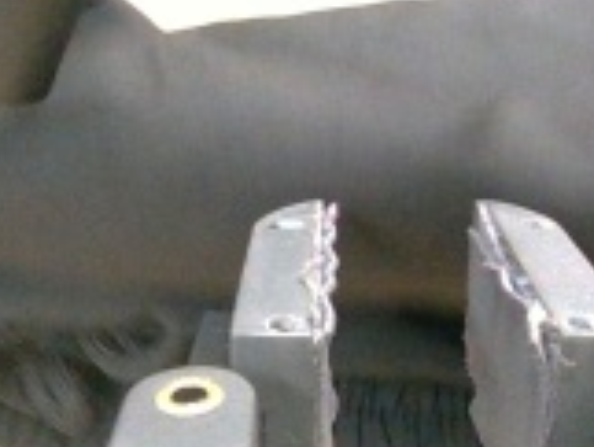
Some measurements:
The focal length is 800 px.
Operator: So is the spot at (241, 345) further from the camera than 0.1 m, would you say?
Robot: No
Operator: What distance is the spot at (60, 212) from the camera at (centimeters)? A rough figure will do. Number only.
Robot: 16
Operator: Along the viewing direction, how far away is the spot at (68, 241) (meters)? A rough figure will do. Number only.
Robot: 0.16
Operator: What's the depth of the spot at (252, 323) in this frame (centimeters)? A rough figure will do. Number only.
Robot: 8
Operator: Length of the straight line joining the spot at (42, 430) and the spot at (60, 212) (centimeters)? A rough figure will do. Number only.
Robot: 6
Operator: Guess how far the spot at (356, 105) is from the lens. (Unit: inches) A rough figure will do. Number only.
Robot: 6
